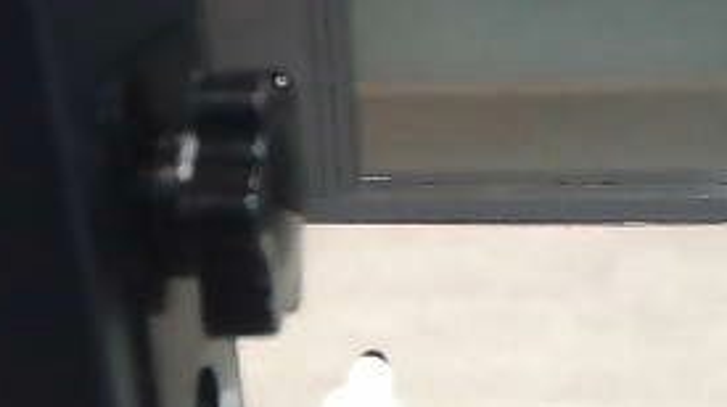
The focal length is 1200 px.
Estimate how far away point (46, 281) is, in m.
0.085
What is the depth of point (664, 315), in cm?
184.5
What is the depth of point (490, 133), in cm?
208.2
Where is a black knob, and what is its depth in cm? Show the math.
Position in the image: (228, 183)
Opposite edges: (228, 72), (228, 334)
Apparent span = 334 - 72 = 262 px
Actual span ≈ 2.1 cm
Depth = focal length * actual span / apparent span = 1200 * 2.1 / 262 = 9.6 cm
